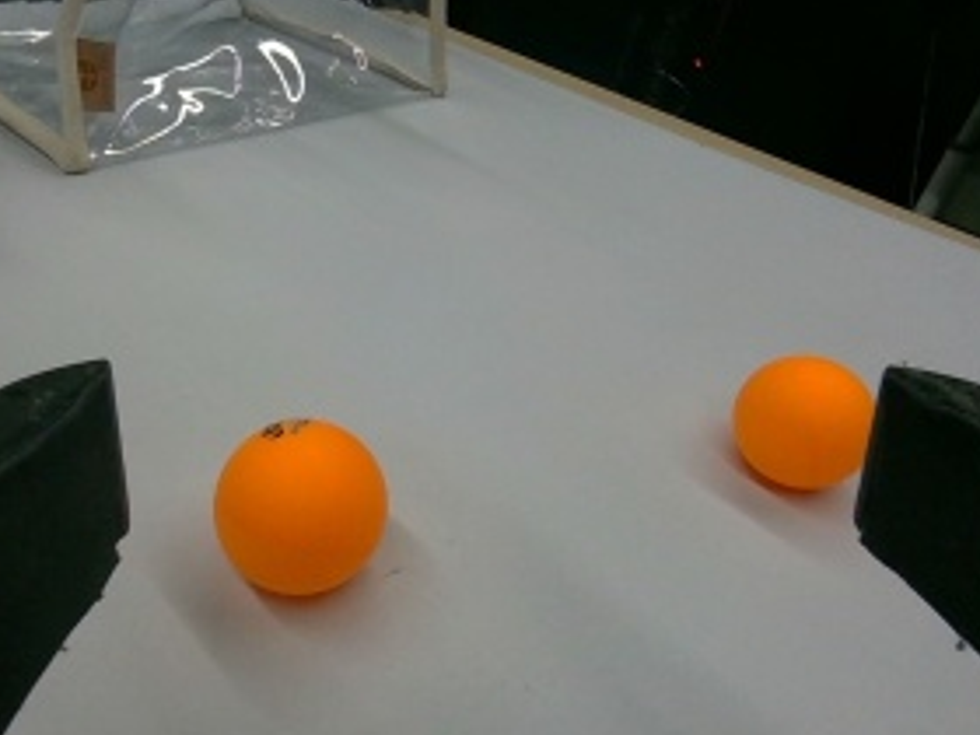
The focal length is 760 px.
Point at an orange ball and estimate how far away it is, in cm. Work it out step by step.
Location: (299, 488)
Endpoints: (301, 421), (301, 593)
Size in the image = 593 − 421 = 172 px
Actual size ≈ 3.7 cm
Distance = focal length × actual size ÷ size in the image = 760 × 3.7 ÷ 172 = 16.3 cm
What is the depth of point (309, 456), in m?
0.167
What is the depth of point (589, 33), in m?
1.659
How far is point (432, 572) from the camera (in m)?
0.193
